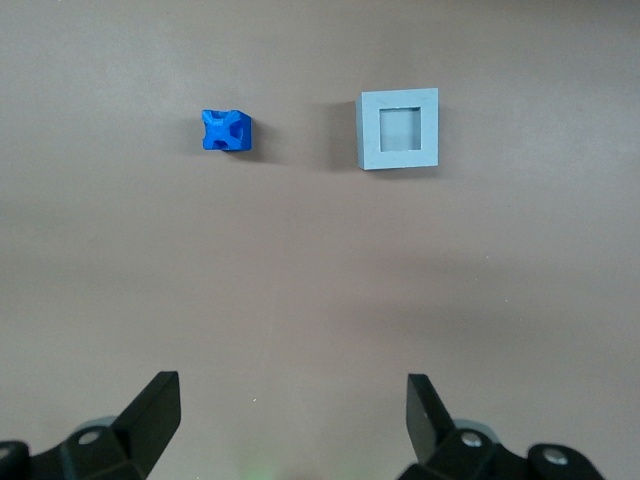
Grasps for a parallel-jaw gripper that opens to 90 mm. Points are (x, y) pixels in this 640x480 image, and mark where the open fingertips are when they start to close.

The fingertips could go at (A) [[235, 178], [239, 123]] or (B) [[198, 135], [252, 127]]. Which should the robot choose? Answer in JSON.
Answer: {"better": "B", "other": "finger_hits_object"}

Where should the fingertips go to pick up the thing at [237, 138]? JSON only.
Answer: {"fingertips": [[199, 129], [252, 131]]}

